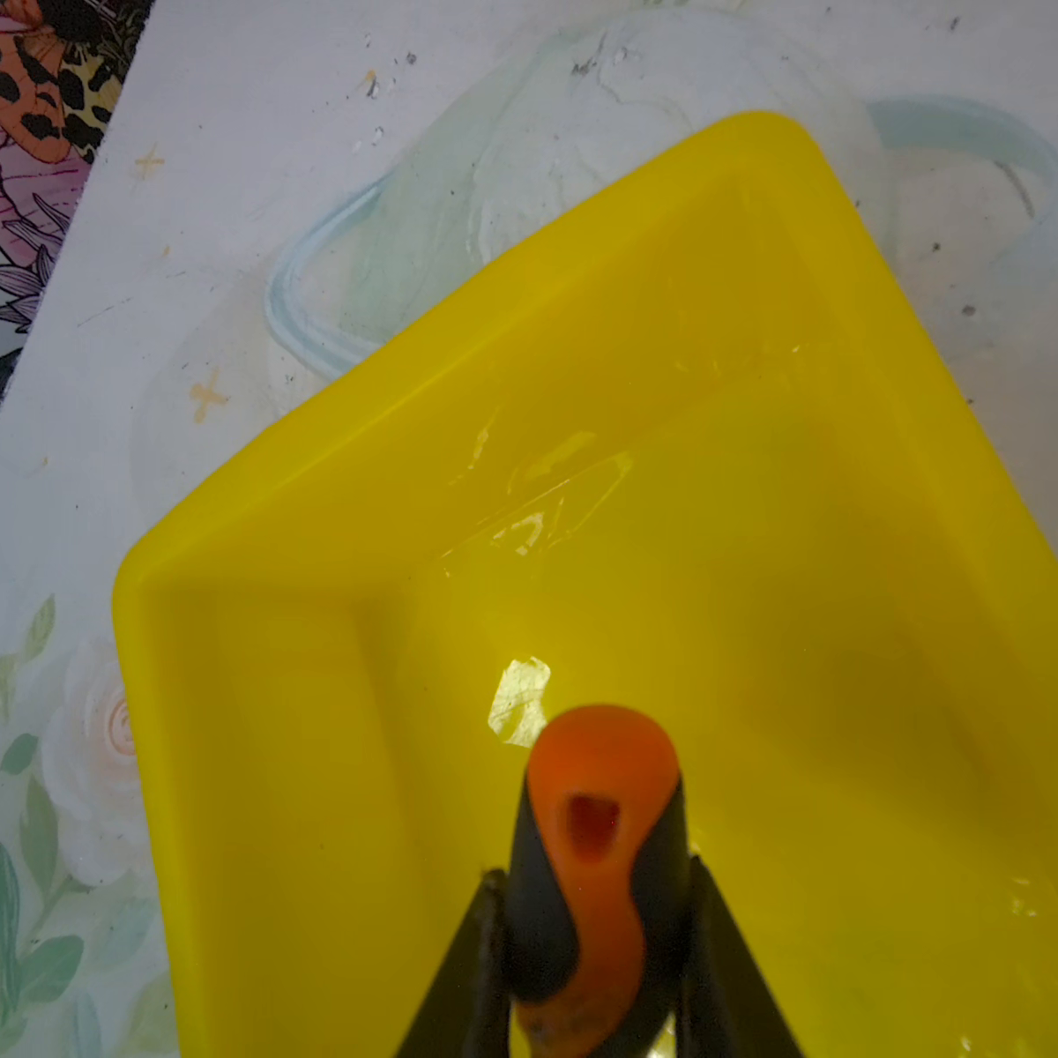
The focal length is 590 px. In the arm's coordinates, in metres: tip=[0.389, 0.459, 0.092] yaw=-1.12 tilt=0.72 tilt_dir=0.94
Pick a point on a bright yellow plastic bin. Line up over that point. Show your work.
Bright yellow plastic bin: at (655, 487)
Going straight down, the gripper lands at: (591, 887)
Gap right in the picture: about -0.007 m, ignoring height (the point only appears right of the landing spot because of the viewpoint)
Gap up in the picture: about 0.078 m
Picture right, in the arm's axes = (cos(yaw), sin(yaw)) = (cos(-1.12), sin(-1.12)) = (0.436, -0.900)
Picture up, in the arm's axes = (-sin(yaw), cos(yaw)) = (0.900, 0.436)
Move = gap right * picture right + gap up * picture up = -0.007 * (0.436, -0.900) + 0.078 * (0.900, 0.436) = (0.067, 0.040) m
Goal = tip + move = (0.389, 0.459) + (0.067, 0.040) = (0.456, 0.499) m
Length of the move = sqrt(0.067^2 + 0.040^2) = 0.078 m
Lined up before moving (within 0.02 m)? 0.078 >= 0.02, so no
